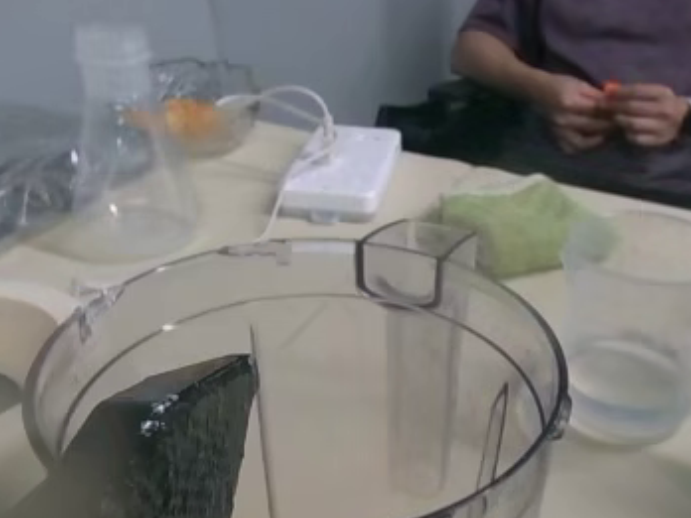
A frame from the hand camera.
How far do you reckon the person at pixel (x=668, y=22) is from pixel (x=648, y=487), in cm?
They're about 93.1 cm apart.
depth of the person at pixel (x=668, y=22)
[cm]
Roughly 112.6 cm from the viewpoint.
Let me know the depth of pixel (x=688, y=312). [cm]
The depth is 40.8 cm.
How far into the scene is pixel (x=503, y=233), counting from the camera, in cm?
58.8 cm from the camera.
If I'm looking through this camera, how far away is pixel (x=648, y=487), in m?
That's 0.386 m.
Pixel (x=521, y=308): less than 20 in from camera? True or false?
true
